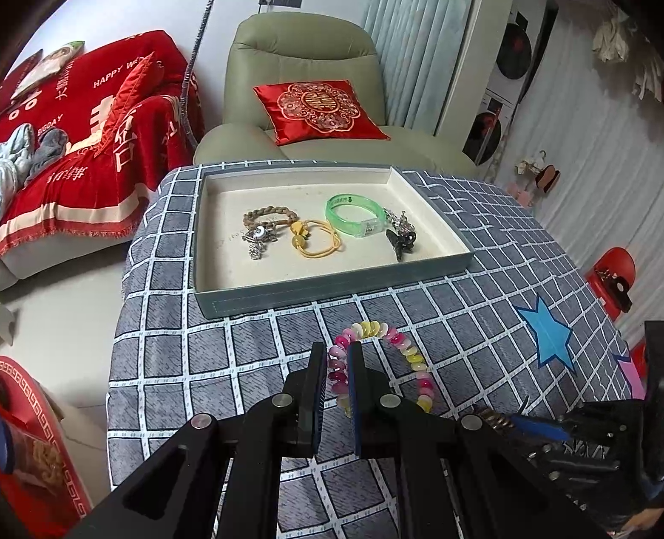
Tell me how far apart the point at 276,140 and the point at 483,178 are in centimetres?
206.3

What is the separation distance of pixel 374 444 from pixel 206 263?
0.745 feet

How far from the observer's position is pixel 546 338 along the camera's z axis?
0.801 feet

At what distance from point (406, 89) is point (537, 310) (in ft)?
4.132

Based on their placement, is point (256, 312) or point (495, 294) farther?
point (495, 294)

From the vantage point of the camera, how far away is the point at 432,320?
0.781ft

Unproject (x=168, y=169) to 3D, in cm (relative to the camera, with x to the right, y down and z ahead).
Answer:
(-50.3, -31.3, 65.3)

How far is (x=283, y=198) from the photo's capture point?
34.0cm

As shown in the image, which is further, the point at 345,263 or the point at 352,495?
the point at 345,263

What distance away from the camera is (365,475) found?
13.6 centimetres

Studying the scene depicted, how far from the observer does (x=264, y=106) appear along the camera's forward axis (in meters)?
0.861

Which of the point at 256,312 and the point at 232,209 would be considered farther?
the point at 232,209

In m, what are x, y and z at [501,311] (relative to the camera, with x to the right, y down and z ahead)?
(0.201, 0.048, 0.262)

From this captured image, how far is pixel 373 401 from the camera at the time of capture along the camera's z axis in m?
0.076

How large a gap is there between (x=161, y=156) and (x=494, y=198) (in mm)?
915

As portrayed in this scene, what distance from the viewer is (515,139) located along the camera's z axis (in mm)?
1787

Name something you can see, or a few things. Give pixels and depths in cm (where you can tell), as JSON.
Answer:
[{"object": "grey tray", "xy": [335, 285], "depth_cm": 22.4}, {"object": "yellow cord", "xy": [318, 243]}, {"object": "braided brown bracelet", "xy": [267, 215]}, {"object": "green armchair", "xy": [305, 56]}, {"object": "green bangle", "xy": [356, 217]}]

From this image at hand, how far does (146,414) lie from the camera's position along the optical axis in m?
0.133
